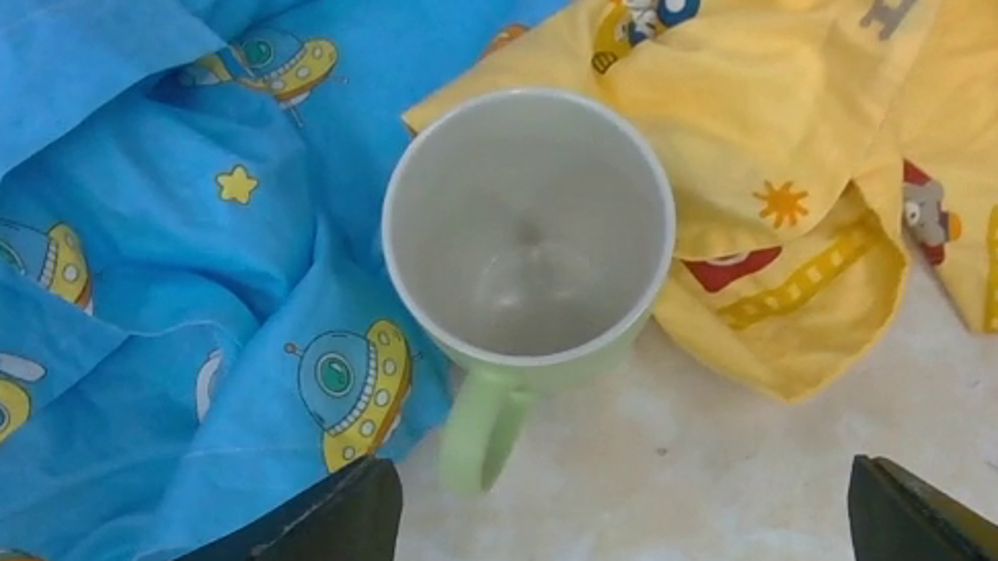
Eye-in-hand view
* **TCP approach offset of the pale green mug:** 0.172 meters
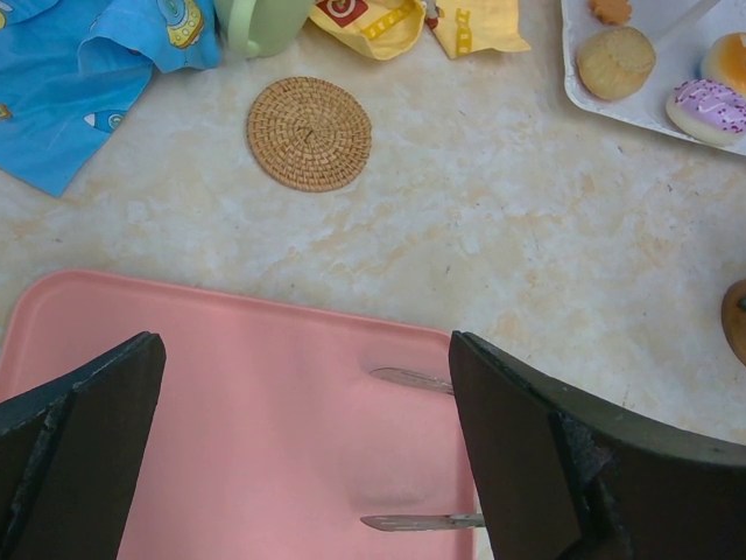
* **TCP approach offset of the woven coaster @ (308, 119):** 0.266 meters
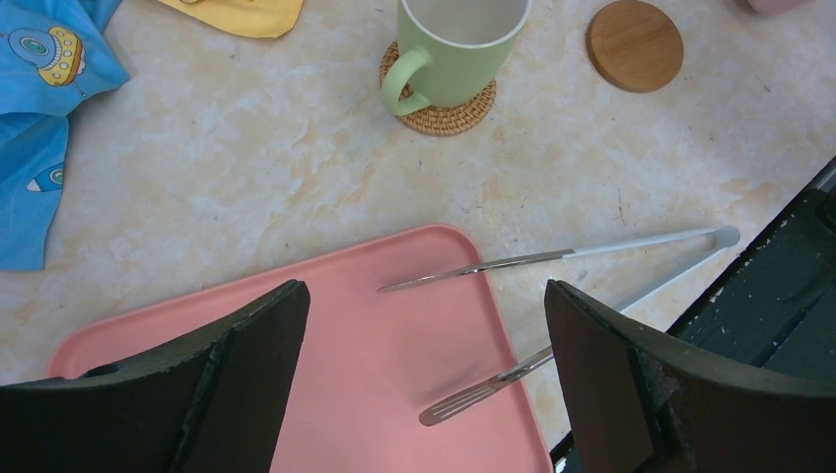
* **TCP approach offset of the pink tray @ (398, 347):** 0.058 meters
